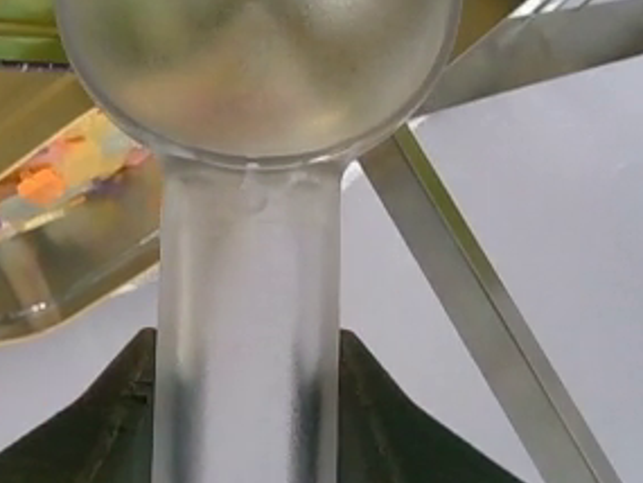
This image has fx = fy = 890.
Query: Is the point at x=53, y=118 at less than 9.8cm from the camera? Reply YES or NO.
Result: NO
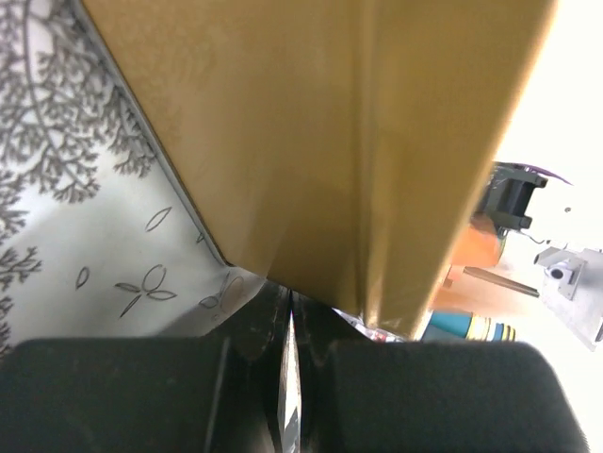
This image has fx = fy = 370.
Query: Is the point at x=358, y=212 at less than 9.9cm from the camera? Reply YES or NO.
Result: YES
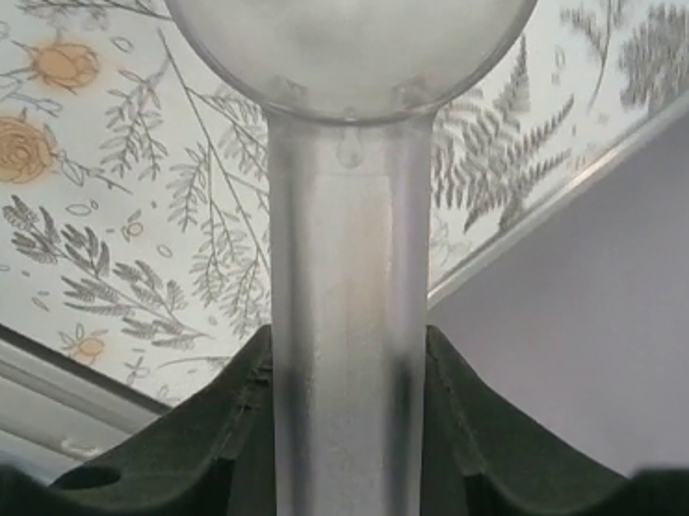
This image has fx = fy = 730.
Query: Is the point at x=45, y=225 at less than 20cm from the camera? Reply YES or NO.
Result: NO
